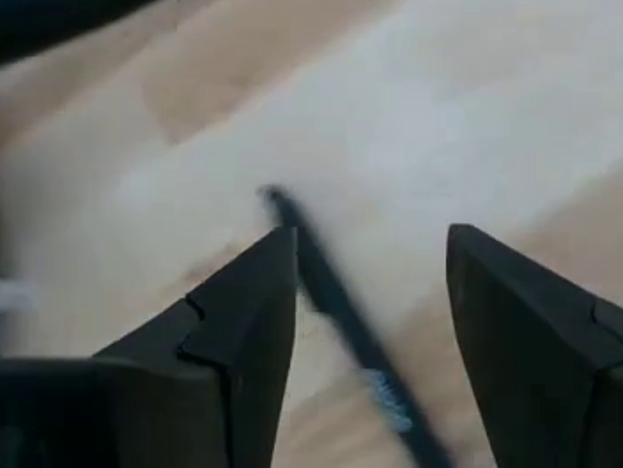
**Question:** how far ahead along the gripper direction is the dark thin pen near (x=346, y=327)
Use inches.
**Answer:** 2

